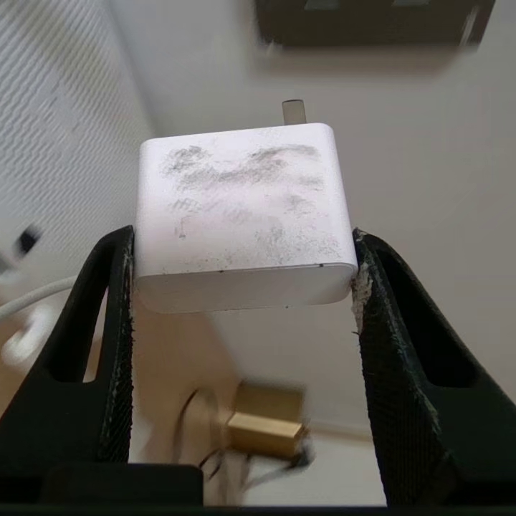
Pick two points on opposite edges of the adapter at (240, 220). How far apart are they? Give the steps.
Real span ≈ 5.6 cm
Edge pixels: (135, 229), (347, 211)
Span in pixels = √((347 - 135)² + (229 - 211)²) = 213 px
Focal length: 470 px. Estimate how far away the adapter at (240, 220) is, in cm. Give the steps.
Distance = focal length × real span / span in pixels = 470 × 5.6 / 213 = 12.4 cm
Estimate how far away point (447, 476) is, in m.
0.07
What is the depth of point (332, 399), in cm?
72.7
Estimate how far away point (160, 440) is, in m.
0.43
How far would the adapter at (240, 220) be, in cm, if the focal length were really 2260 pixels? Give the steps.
Distance = focal length × real span / span in pixels = 2260 × 5.6 / 213 = 59.4 cm
